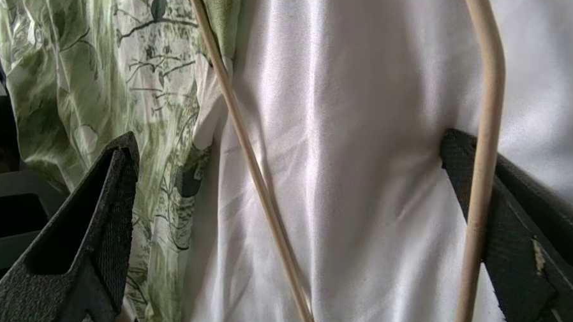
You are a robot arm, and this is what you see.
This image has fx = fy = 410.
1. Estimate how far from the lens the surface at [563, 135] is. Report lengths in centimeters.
8.2 centimeters or so.
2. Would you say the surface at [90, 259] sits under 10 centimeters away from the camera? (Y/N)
Y
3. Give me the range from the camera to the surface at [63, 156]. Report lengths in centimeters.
That's 36.6 centimeters.
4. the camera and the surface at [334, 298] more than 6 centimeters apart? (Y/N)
Y
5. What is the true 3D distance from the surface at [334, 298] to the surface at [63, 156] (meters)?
Straight line: 0.320 meters.
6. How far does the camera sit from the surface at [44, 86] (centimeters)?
It's about 35.4 centimeters away.
